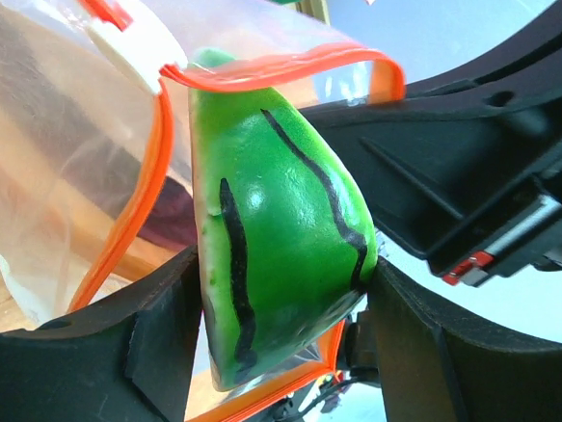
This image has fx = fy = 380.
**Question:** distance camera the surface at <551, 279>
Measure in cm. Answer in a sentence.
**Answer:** It's about 63.9 centimetres away.

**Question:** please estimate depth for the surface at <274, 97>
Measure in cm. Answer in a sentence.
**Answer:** It's 10.9 centimetres away.

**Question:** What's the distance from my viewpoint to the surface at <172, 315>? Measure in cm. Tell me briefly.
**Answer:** Close to 10.2 centimetres.

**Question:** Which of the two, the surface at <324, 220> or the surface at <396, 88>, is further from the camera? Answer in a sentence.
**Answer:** The surface at <396, 88> is the farther one.

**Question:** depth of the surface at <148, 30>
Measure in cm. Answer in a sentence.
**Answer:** It's 9.7 centimetres away.

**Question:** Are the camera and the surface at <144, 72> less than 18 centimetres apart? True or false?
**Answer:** true

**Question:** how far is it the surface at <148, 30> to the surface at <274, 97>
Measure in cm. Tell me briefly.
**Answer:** 3.7 centimetres

